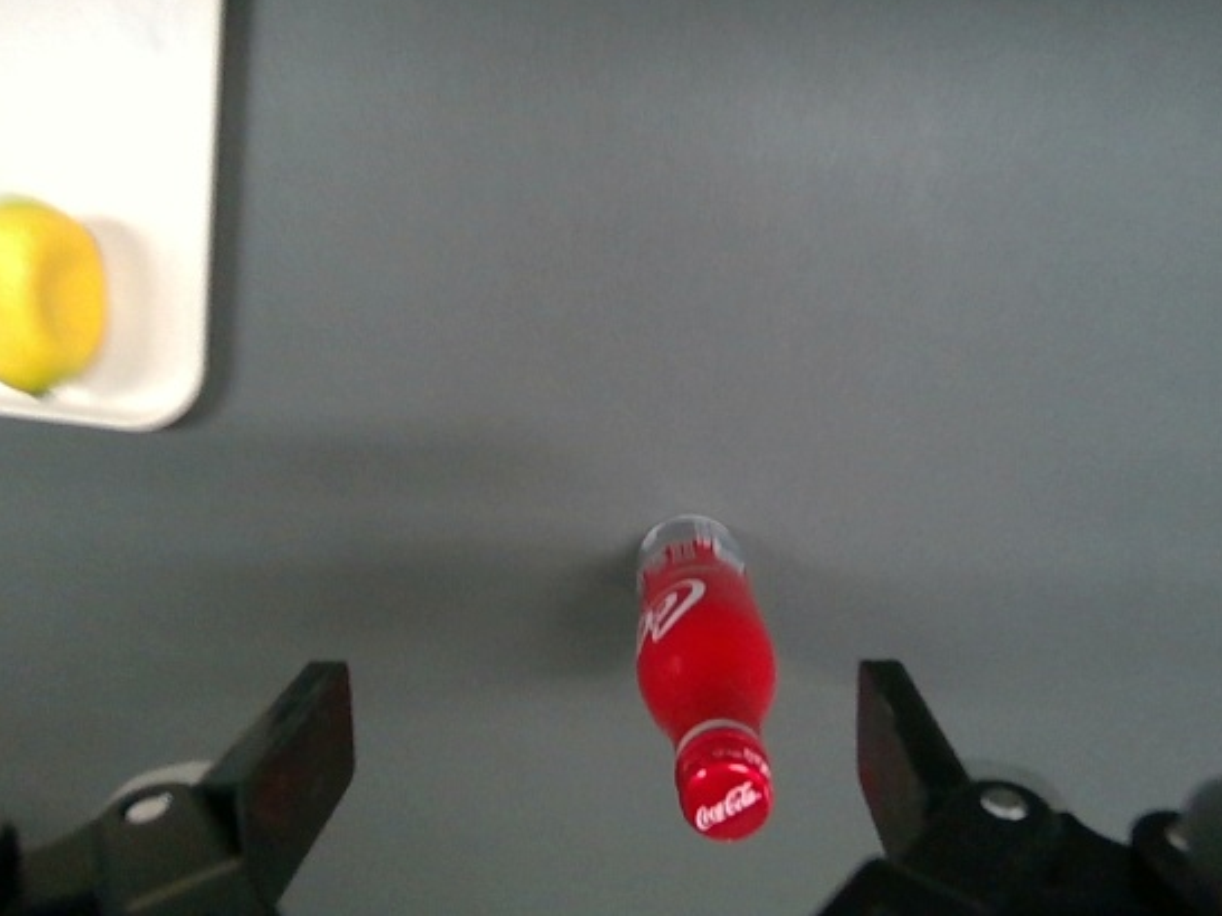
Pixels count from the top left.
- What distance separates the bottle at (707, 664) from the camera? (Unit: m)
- 0.284 m
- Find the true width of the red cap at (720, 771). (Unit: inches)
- 1.0 in
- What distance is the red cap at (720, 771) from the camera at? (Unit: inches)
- 9.3 in
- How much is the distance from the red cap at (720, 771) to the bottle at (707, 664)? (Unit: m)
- 0.049 m
